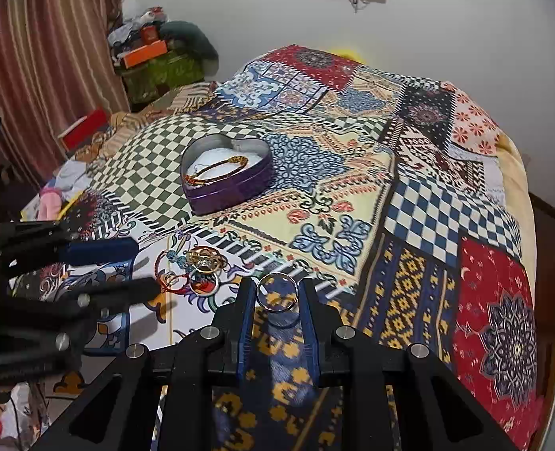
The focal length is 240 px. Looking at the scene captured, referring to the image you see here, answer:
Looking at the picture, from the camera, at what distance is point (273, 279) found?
0.517 ft

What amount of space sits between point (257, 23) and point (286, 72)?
105.4 centimetres

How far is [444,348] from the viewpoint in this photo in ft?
0.419

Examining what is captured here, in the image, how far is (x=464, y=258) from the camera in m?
0.183

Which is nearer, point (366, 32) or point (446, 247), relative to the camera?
point (446, 247)

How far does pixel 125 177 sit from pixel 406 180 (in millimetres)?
329

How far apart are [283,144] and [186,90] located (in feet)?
3.242

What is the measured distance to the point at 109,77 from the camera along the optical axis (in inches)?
47.87

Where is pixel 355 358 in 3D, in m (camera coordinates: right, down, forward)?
(0.024, 0.041, 0.065)

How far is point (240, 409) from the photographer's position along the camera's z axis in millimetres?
97

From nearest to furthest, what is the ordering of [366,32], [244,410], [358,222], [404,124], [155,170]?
[244,410] < [358,222] < [155,170] < [404,124] < [366,32]

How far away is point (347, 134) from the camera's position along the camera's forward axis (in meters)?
0.311

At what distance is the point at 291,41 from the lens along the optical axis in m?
1.146

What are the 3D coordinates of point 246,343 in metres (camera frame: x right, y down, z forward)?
(-0.011, 0.042, 0.079)

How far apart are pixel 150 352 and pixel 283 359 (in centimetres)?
7.8

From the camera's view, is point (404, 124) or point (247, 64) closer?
point (404, 124)

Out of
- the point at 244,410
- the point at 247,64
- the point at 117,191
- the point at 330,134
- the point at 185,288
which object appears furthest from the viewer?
the point at 247,64

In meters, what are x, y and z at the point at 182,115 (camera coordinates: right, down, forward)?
(-0.160, -0.186, 0.363)

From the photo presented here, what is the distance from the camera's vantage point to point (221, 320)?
87mm

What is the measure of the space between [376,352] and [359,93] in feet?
2.038

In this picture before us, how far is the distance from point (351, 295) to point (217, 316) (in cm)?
9.5

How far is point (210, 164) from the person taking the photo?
0.255m

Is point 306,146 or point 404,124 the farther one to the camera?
point 404,124
